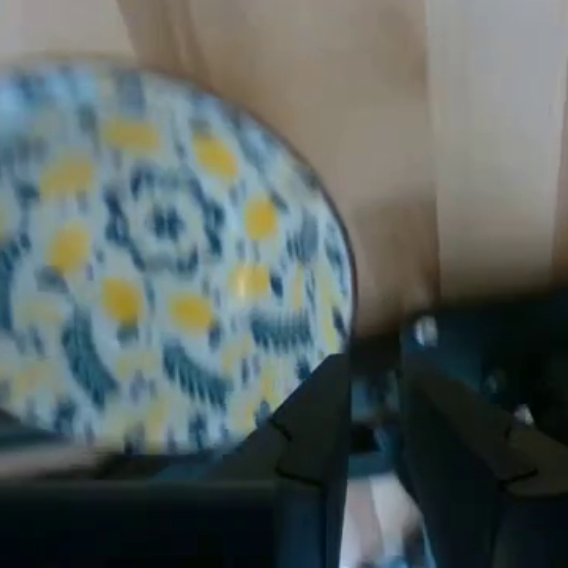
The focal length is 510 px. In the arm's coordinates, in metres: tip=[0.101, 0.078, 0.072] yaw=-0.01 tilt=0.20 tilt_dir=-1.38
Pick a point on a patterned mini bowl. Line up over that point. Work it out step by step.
Patterned mini bowl: at (119, 251)
Going straight down, the gripper lands at: (360, 288)
Gap right in the picture ≈ -0.078 m
Gap up in the picture ≈ -0.007 m, ignoring height (the point only appears above the landing spot because of the viewpoint)
Picture right, in the arm's axes = (cos(yaw), sin(yaw)) = (cos(-0.01), sin(-0.01)) = (1.000, -0.010)
Picture up, in the arm's axes = (-sin(yaw), cos(yaw)) = (0.010, 1.000)
Move = gap right × picture right + gap up × picture up = -0.078 × (1.000, -0.010) + (-0.007) × (0.010, 1.000) = (-0.078, -0.006) m
New position = tip + move = (0.101, 0.078) + (-0.078, -0.006) = (0.023, 0.072) m
Length of the move = √((-0.078)² + (-0.006)²) = 0.078 m
Already lined up (within 0.02 m)? 0.078 ≥ 0.02, so no
